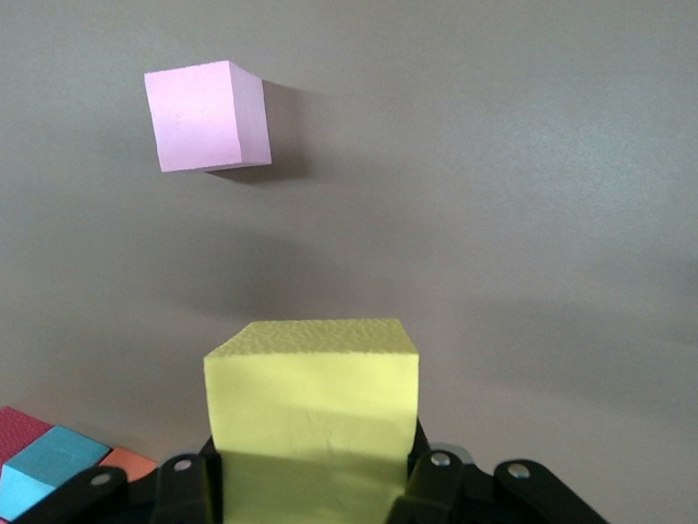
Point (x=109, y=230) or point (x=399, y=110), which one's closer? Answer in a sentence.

It looks like point (x=399, y=110) is nearer.

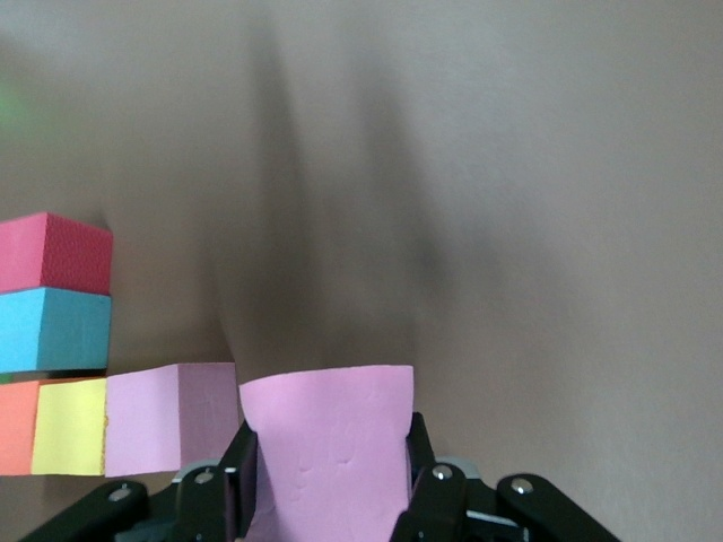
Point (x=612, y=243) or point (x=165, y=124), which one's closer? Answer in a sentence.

It looks like point (x=612, y=243) is nearer.

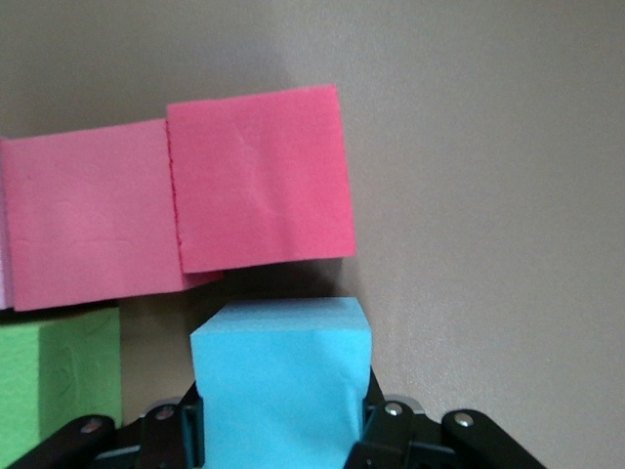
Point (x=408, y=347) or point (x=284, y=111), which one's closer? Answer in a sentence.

It looks like point (x=284, y=111) is nearer.

